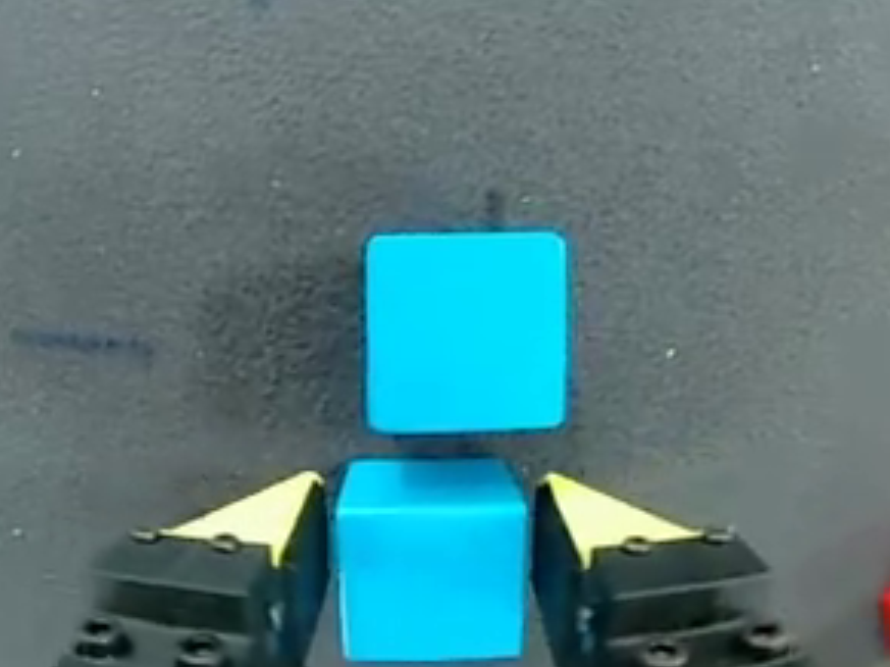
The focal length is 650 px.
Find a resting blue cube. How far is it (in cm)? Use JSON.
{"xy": [469, 331], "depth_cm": 9.6}
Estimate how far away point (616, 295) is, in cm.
12.7
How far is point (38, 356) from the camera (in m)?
0.12
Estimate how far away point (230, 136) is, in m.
0.13
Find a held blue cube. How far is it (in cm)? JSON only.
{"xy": [429, 564], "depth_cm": 9.1}
